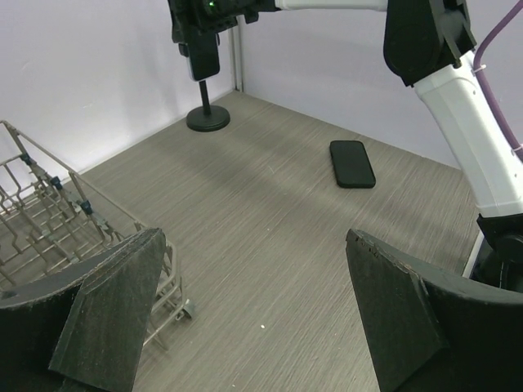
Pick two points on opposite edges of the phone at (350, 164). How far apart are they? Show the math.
Physical span ~ 8.0 cm
Edge pixels: (333, 168), (369, 160)
Span in the image = sqrt((369 - 333)**2 + (168 - 160)**2) = 37 px
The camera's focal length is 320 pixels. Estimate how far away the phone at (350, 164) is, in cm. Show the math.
Distance from the camera = focal length * physical span / span in the image = 320 * 8.0 / 37 = 69.2 cm
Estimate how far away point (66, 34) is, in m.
0.58
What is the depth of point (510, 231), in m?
0.38
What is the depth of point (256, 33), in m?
0.85
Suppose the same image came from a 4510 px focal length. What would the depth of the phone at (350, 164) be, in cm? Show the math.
Distance from the camera = focal length * physical span / span in the image = 4510 * 8.0 / 37 = 975.1 cm
